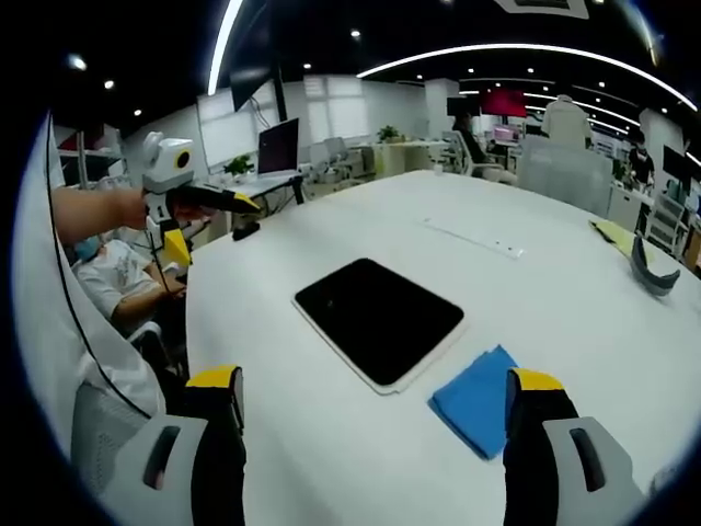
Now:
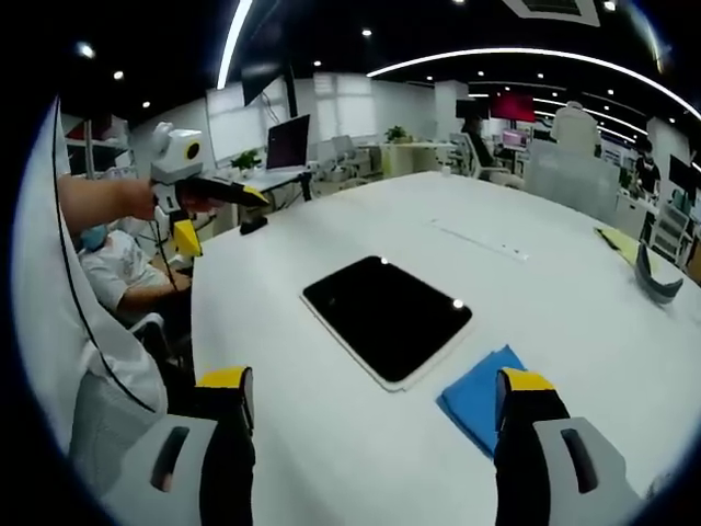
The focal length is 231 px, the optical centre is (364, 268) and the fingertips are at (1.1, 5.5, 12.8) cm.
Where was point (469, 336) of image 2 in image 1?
[462, 337]
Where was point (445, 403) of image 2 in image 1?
[436, 405]
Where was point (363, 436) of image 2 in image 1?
[356, 439]
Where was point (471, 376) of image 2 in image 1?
[464, 377]
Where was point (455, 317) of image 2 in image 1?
[447, 317]
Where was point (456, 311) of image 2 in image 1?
[448, 312]
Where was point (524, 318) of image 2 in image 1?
[517, 316]
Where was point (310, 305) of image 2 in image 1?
[302, 310]
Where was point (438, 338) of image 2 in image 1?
[431, 339]
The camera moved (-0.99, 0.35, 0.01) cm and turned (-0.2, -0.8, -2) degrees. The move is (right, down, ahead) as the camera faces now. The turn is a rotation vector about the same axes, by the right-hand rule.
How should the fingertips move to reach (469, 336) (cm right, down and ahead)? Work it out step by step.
Match in image 1: (462, 337)
Lens distortion: small
Without the rotation = (462, 337) rotated by (0.2, 0.8, 2) degrees = (463, 340)
Shift in x = 463 - 469 = -6 px, too small to triangulate
Depth: about 26.4 cm
Right of the camera: about 13.3 cm
Down from the camera: about 8.7 cm
From the fingertips = (right, down, depth) - fingertips = (13.3, 8.7, 26.4) - (1.1, 5.5, 12.8) = (12.2, 3.2, 13.6) cm
Would the fingertips close on that exact spot? no
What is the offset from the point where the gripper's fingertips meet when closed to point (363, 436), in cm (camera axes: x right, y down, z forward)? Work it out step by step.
Match in image 1: (356, 439)
Lens distortion: too large to triangulate
Depth: about 17.8 cm
Right of the camera: about -0.2 cm
Down from the camera: about 16.1 cm
From the fingertips = (right, down, depth) - fingertips = (-0.2, 16.1, 17.8) - (1.1, 5.5, 12.8) = (-1.3, 10.6, 5.0) cm
Would the fingertips close on that exact spot? no
